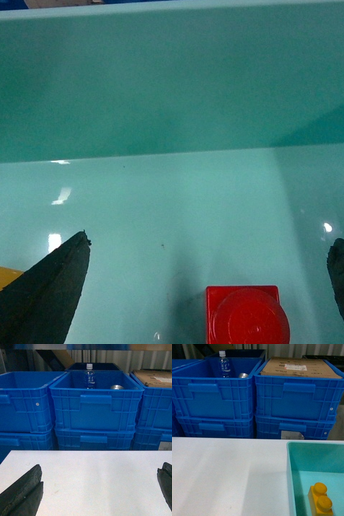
- which direction should the robot hand go, and how much, to face the box located at <164, 106> straight on
Round it. Answer in a sentence.
- Pointing the fingers straight at the box located at <164, 106> calls for a shift of 2cm to the left and 3cm up.
- How much approach distance remains between the fingertips and the box located at <164, 106>? Round it. Answer in a sentence.
- The along-axis distance from the fingertips to the box located at <164, 106> works out to 7cm.
- Say how far the tool tip is from the bright red block located at <247, 316>. Round it. Answer in a sentence.
- Right now, the bright red block located at <247, 316> is 3cm from the gripper tips.
